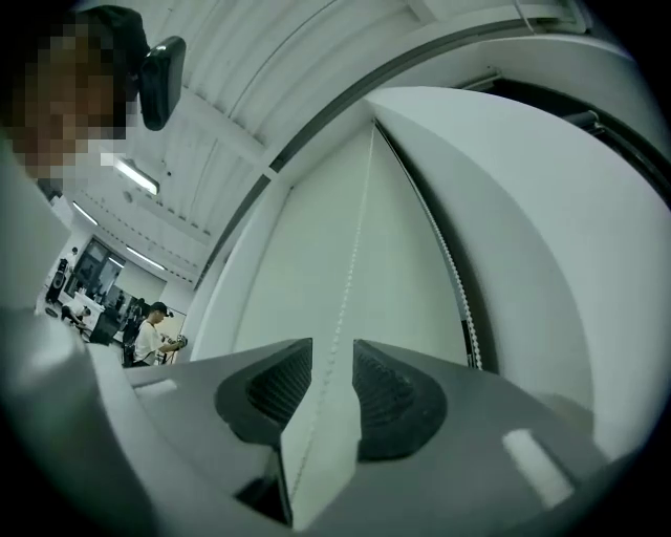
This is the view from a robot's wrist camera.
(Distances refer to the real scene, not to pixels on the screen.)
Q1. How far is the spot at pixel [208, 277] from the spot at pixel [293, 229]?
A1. 204.3 cm

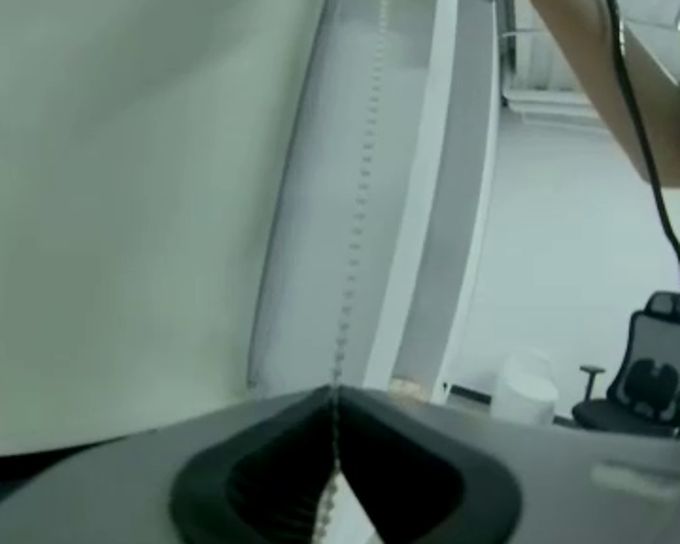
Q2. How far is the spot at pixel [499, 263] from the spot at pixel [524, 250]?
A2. 22.7 cm

